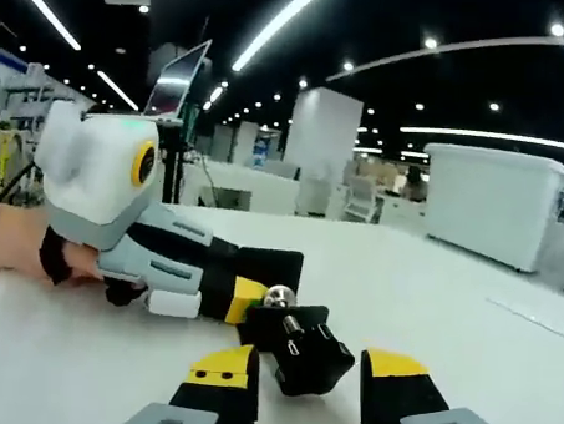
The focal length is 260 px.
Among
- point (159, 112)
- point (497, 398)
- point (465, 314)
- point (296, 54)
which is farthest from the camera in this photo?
point (296, 54)

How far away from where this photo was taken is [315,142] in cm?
456.2

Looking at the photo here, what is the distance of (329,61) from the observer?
12.261 ft

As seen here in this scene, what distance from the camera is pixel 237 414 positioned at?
5.8 centimetres

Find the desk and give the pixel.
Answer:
[524,347]

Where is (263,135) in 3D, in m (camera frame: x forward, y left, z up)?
(5.069, 0.388, 1.515)

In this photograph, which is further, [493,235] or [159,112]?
[159,112]

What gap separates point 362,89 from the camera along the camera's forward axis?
4.433 m

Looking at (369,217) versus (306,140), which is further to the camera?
(306,140)

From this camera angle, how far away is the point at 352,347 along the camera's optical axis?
6.58 inches

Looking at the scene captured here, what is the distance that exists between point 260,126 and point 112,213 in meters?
5.207

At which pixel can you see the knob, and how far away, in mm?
(303,351), 105 mm

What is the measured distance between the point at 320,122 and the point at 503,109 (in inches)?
130.12

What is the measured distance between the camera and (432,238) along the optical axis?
0.683m

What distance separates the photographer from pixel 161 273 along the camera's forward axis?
140mm

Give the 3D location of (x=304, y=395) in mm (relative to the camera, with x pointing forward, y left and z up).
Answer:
(118, -9, -100)

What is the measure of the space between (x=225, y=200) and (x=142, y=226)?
2051mm

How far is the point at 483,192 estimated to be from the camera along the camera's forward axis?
0.512 m

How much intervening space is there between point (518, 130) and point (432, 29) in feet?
8.419
